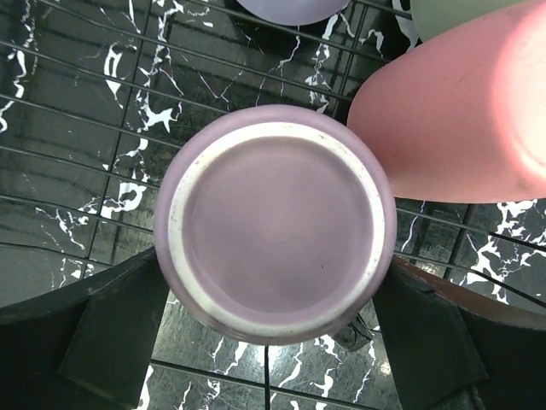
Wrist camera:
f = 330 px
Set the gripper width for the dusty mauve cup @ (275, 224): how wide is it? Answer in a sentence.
The estimated width of the dusty mauve cup @ (275, 224) is 77 millimetres.
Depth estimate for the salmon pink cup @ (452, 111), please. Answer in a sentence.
The z-distance from the camera to the salmon pink cup @ (452, 111) is 100 millimetres.
